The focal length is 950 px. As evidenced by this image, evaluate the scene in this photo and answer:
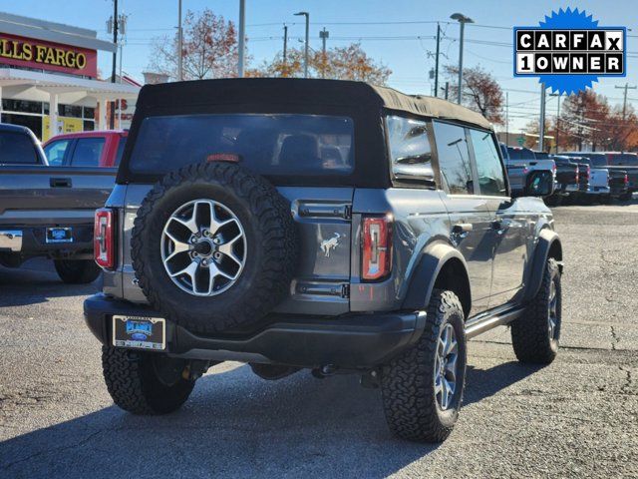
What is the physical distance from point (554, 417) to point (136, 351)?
2444 mm

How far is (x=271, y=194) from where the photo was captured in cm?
447

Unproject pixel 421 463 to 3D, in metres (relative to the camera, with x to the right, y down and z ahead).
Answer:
(0.50, 1.09, 4.64)

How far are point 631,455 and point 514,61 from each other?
29.9 meters

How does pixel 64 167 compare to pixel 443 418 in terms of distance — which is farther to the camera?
pixel 64 167

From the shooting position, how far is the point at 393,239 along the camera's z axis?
457 cm

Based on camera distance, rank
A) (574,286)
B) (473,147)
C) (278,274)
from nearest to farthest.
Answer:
(278,274)
(473,147)
(574,286)

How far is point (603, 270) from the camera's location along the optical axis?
13.7m

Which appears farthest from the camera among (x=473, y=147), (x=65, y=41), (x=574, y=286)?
(x=65, y=41)

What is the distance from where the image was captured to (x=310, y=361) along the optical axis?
4598 millimetres

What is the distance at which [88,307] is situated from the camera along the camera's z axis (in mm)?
5012

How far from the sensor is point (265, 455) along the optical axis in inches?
185

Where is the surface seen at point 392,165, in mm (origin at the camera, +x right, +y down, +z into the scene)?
(367, -372, 4766)

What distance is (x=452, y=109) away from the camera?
19.4 feet

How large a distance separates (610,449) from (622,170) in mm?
33446

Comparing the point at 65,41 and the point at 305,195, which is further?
the point at 65,41

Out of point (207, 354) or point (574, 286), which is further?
point (574, 286)

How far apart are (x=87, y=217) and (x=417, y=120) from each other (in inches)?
234

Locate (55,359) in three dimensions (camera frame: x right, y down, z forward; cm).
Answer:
(-195, 89, 701)

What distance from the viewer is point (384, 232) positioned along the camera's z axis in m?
4.53

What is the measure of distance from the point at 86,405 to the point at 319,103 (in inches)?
92.1

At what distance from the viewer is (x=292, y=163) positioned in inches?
189

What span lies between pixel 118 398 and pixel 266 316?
1197 millimetres
